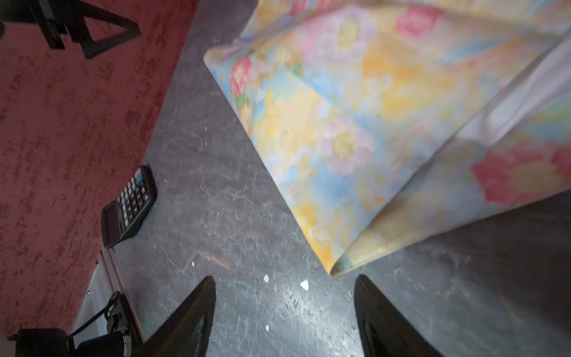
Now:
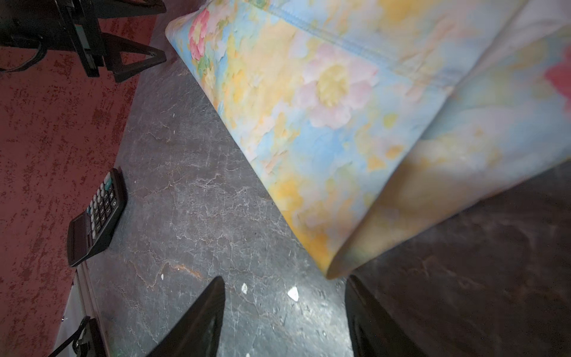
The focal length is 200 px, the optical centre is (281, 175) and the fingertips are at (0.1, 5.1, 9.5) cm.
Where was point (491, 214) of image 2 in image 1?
[436, 245]
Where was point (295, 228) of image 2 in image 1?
[310, 240]
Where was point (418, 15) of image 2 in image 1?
[404, 114]
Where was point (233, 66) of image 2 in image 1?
[269, 110]
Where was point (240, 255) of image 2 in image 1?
[264, 253]
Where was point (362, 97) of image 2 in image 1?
[364, 158]
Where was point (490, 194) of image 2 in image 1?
[437, 233]
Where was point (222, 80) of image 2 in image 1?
[258, 118]
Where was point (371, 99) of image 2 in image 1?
[369, 161]
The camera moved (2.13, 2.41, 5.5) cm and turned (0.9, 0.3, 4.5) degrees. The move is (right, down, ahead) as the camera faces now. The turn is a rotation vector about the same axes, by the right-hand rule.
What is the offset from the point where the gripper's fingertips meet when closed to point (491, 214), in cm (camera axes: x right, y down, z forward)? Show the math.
Match in image 1: (436, 245)
Lens distortion: small
Corrected for the turn = (436, 245) rotated by (-0.9, -0.3, -4.5) degrees = (440, 236)
Parallax in x = 440 - 491 = -51 px
Pixels from centre = 440 - 281 = 159 px
Depth = (focal length * move right - pixels from centre * move ahead) / parallax = (200 * 2.13 - 159 * 5.5) / (-51) = (426 - 874.5) / (-51) = -448.5 / (-51) = 8.8 cm
Right of the camera = (x - centre x) * depth / focal length = (491 - 281) * 8.8 / 200 = 9.2 cm
Down from the camera = (y - centre y) * depth / focal length = (214 - 175) * 8.8 / 200 = 1.7 cm
From the fingertips = (right, down, depth) - fingertips = (9.2, 1.7, 8.8) - (0.1, 5.1, 9.5) = (9.1, -3.4, -0.7) cm
Between the fingers? no
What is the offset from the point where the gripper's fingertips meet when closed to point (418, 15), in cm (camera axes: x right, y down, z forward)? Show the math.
Match in image 1: (404, 114)
Lens distortion: small
Corrected for the turn = (404, 114) rotated by (-0.9, -0.3, -4.5) degrees = (397, 108)
Parallax in y = 108 - 15 = 93 px
Pixels from centre = 108 - 175 = -67 px
Depth = (focal length * move down - pixels from centre * move ahead) / parallax = (200 * 2.41 - (-67) * 5.5) / 93 = (482 - (-368.5)) / 93 = 850.5 / 93 = 9.1 cm
Right of the camera: about 6.3 cm
Down from the camera: about -6.8 cm
From the fingertips = (right, down, depth) - fingertips = (6.3, -6.8, 9.1) - (0.1, 5.1, 9.5) = (6.2, -11.9, -0.4) cm
Between the fingers? no
